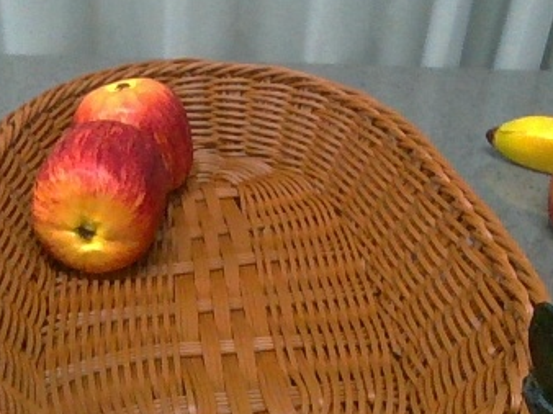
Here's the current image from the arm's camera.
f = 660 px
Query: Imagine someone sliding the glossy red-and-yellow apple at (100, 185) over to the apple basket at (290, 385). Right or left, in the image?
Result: right
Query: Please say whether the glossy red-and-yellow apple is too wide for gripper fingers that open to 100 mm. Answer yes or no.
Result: No
